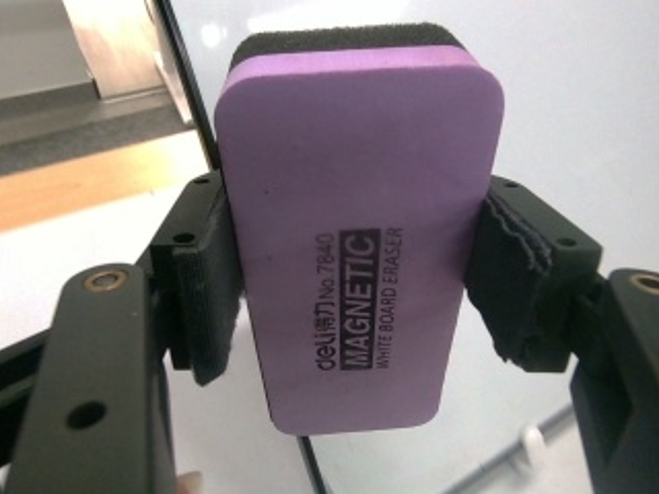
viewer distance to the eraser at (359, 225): 9 cm
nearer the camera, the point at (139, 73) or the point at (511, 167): the point at (511, 167)
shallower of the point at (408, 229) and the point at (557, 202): the point at (408, 229)
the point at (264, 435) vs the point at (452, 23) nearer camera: the point at (452, 23)
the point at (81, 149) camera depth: 134 cm
